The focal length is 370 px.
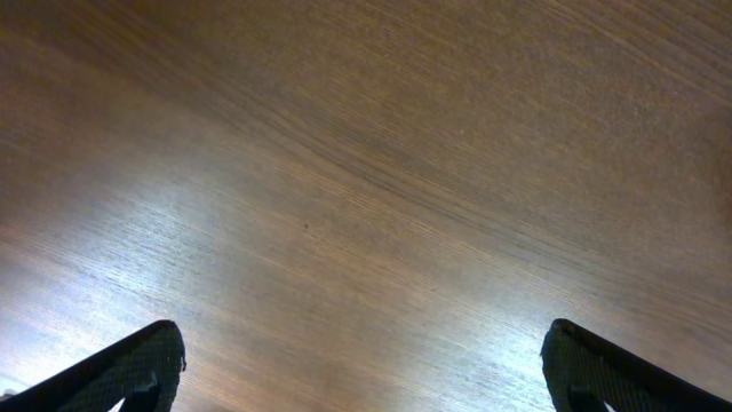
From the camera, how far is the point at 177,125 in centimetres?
30.2

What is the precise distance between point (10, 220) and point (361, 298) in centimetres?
33.7

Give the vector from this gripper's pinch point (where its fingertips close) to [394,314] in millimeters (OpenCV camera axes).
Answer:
(25, 65, 247)

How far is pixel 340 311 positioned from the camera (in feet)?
1.138

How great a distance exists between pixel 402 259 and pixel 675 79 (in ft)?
0.789

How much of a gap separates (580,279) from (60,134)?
46.1cm

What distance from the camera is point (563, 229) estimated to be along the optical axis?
0.993 feet

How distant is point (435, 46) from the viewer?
0.266m

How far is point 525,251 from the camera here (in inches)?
12.26

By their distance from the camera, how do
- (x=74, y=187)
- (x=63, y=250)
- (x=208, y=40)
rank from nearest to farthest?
(x=208, y=40) → (x=74, y=187) → (x=63, y=250)

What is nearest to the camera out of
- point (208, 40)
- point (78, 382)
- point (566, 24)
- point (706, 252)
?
point (78, 382)

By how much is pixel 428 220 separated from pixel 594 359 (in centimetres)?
23.6

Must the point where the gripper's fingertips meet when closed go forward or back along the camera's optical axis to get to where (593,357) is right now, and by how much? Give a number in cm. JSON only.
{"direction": "back", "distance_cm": 2.0}

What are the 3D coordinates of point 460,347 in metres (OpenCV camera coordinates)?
(0.087, 0.132, 0.349)

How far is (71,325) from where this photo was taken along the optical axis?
1.248 feet

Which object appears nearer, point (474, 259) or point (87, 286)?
point (474, 259)

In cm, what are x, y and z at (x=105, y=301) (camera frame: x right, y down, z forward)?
(-26.1, 9.4, 36.6)

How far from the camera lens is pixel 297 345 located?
14.32 inches

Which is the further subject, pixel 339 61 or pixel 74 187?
pixel 74 187

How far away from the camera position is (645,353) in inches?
13.14

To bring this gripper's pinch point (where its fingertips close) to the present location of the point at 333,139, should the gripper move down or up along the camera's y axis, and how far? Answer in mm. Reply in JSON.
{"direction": "up", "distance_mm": 87}

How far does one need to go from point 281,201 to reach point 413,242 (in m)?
0.117

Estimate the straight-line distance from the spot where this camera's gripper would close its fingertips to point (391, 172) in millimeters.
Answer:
214

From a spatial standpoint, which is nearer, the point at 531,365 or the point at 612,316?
the point at 612,316

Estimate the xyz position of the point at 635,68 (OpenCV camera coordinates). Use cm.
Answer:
(18.9, -9.8, 26.0)

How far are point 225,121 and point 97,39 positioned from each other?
0.115 meters

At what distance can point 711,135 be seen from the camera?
270 millimetres
